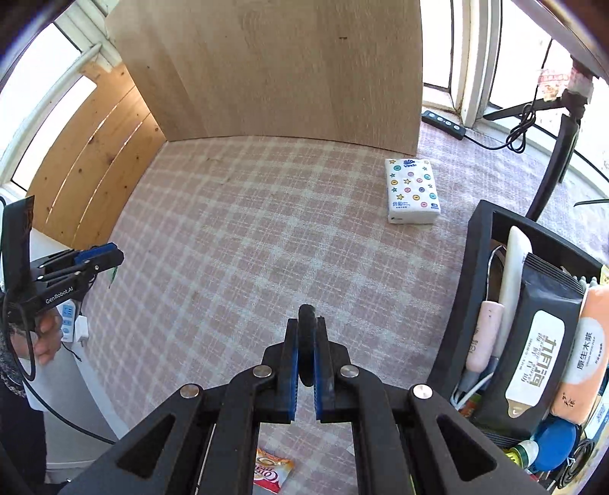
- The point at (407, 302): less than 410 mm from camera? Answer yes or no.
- Yes
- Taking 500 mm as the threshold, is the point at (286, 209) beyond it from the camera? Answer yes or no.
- No
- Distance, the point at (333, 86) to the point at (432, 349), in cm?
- 31.3 cm
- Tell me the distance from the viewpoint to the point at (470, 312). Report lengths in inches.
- 5.9 in
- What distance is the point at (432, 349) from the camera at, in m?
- 0.191 m
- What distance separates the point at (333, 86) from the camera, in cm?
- 22.8 cm
